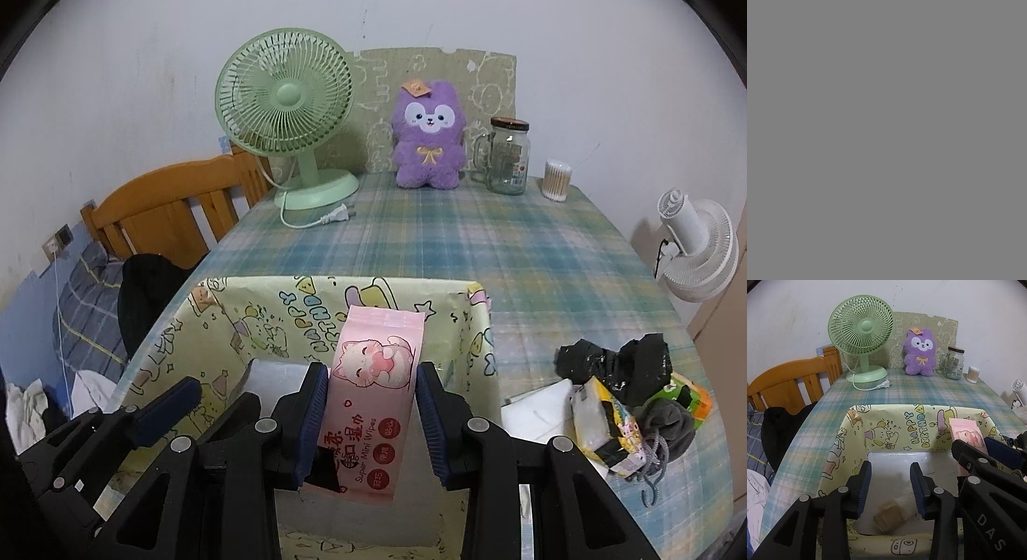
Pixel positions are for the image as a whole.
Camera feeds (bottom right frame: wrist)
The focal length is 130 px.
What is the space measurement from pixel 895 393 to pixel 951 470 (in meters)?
0.279

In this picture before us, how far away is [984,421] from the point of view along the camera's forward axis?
0.150m

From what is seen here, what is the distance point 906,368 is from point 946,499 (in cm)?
53.1

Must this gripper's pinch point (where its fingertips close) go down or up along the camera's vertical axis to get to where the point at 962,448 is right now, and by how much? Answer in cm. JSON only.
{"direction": "up", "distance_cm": 2.1}

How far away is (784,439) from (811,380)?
0.343 m

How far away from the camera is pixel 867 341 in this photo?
0.356m

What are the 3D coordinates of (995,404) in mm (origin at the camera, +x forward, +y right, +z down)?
(364, 394, -67)

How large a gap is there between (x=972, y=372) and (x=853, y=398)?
511mm

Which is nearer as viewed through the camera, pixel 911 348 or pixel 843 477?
pixel 843 477

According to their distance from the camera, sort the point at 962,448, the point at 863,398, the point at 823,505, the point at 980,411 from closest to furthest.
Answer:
the point at 823,505
the point at 962,448
the point at 980,411
the point at 863,398

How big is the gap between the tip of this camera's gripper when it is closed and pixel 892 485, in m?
0.067

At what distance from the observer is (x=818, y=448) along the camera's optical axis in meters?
0.237

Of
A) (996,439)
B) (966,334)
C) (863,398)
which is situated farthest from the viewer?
(966,334)

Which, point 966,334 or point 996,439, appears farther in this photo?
point 966,334

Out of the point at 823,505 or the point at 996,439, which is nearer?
the point at 823,505

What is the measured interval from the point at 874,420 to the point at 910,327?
1.741ft

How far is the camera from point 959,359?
451mm

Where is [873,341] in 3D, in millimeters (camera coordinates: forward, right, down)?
(368, -42, -252)

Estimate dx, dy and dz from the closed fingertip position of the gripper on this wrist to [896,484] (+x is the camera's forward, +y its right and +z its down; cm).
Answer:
(4.8, 1.1, 4.7)

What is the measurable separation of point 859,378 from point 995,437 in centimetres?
46.2

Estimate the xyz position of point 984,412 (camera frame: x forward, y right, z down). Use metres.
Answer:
(0.156, 0.143, -0.014)

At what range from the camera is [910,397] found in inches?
14.89

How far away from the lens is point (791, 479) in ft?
0.586

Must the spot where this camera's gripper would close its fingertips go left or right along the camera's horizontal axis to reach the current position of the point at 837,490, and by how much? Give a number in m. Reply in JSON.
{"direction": "left", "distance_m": 0.033}

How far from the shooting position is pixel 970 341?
18.96 inches

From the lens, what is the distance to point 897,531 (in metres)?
0.120

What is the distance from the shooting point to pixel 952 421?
14.1 centimetres
